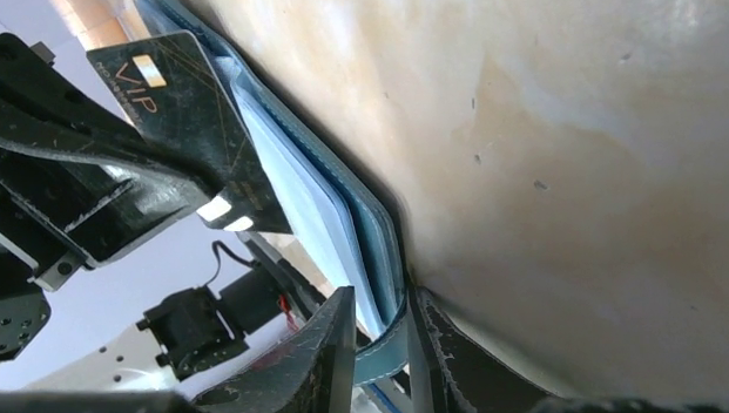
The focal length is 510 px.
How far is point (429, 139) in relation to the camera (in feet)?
0.290

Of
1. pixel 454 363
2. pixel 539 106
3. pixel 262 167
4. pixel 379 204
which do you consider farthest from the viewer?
pixel 262 167

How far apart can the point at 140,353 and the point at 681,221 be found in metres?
0.552

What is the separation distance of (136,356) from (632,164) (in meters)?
0.551

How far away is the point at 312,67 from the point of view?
117 millimetres

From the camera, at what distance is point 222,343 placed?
21.60 inches

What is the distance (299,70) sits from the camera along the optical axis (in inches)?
4.97

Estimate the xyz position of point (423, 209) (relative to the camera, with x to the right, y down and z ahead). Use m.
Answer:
(0.013, 0.001, 0.110)

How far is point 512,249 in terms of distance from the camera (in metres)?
0.085

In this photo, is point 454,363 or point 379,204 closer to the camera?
point 454,363

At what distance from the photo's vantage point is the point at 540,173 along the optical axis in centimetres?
6.6

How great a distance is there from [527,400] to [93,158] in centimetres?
19.7

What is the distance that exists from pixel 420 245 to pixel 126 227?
0.168 metres

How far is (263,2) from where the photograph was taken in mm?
121

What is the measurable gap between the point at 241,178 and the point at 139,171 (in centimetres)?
4.3

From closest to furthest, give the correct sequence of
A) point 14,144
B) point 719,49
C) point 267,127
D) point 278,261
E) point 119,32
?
point 719,49 → point 267,127 → point 14,144 → point 119,32 → point 278,261

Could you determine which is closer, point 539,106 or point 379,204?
point 539,106

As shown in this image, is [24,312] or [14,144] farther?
[24,312]

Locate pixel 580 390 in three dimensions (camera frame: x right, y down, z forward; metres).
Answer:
(0.042, 0.035, 0.094)

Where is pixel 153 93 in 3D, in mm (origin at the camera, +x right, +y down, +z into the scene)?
(-73, -39, 182)

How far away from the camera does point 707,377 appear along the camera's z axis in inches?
2.36

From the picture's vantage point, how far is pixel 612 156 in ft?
0.176
